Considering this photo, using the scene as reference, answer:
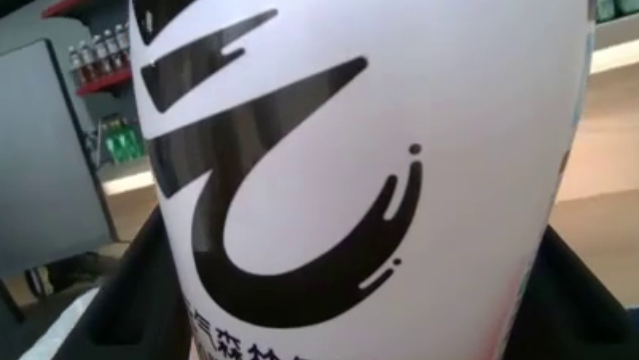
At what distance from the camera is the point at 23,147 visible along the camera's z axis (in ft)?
2.381

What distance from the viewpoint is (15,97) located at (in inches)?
28.46

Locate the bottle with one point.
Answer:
(351,161)

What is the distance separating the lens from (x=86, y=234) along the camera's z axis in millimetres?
723

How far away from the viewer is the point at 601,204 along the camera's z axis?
23.10 inches

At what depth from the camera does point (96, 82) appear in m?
2.253

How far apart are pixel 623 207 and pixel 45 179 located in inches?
28.83

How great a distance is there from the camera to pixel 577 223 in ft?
1.839

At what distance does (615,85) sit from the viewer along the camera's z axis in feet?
1.876

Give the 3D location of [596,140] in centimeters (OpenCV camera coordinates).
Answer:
(31.2, -4.3, 59.8)

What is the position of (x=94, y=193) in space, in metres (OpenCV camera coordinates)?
(-0.312, 0.019, 0.708)

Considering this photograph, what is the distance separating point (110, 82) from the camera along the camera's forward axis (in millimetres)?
2229
